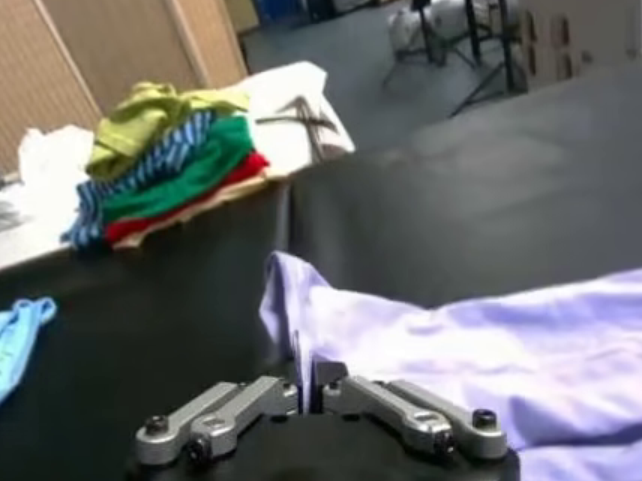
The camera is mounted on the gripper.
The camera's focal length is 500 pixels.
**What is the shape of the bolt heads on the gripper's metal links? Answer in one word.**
Round

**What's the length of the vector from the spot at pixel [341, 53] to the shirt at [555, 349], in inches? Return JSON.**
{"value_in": 170.7}

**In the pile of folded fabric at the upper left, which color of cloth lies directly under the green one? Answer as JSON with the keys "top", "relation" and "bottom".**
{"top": "green cloth", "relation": "on", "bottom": "red cloth"}

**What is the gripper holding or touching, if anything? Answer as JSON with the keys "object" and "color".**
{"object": "cloth", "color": "light purple"}

